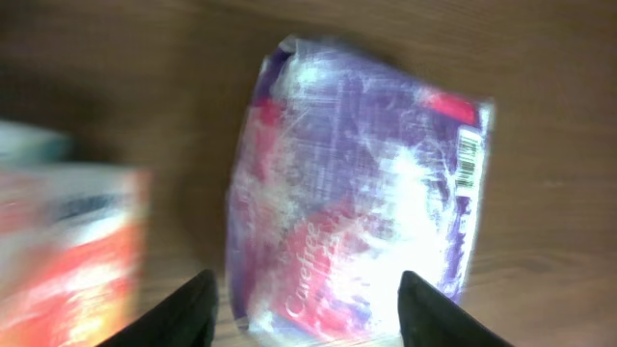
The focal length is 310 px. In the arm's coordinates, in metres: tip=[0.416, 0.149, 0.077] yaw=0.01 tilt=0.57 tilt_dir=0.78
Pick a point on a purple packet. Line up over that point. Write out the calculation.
Purple packet: pixel (345, 231)
Going straight down, the gripper lands at: (280, 265)
Offset right in the image ≈ 0.026 m
Offset up in the image ≈ 0.011 m
Image right, in the arm's axes = (cos(yaw), sin(yaw)) = (cos(0.01), sin(0.01)) = (1.000, 0.010)
Image up, in the arm's axes = (-sin(yaw), cos(yaw)) = (-0.010, 1.000)
Move = offset right × image right + offset up × image up = 0.026 × (1.000, 0.010) + 0.011 × (-0.010, 1.000) = (0.026, 0.011) m
Goal = tip + move = (0.416, 0.149) + (0.026, 0.011) = (0.442, 0.160) m
Distance to move = √(0.026² + 0.011²) = 0.028 m
Lined up to begin with (within 0.02 m)? 0.028 ≥ 0.02, so no
